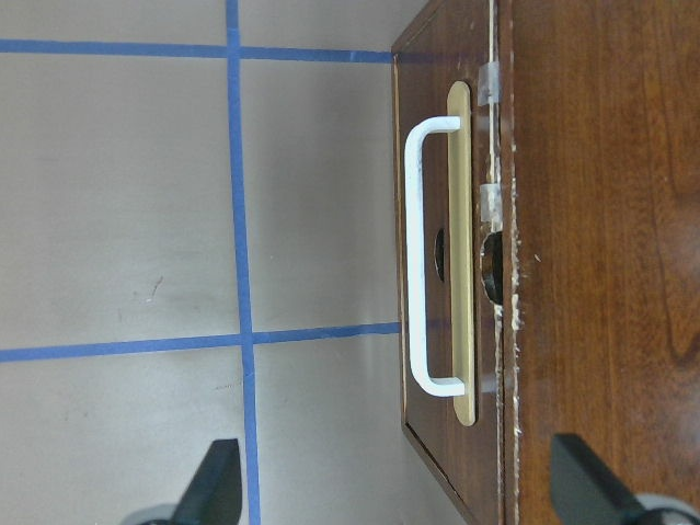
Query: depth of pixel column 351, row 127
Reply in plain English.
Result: 43.8 centimetres.
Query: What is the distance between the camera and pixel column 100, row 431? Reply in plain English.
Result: 42.0 centimetres from the camera.
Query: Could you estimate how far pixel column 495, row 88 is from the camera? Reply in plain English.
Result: Looks like 25.2 centimetres.
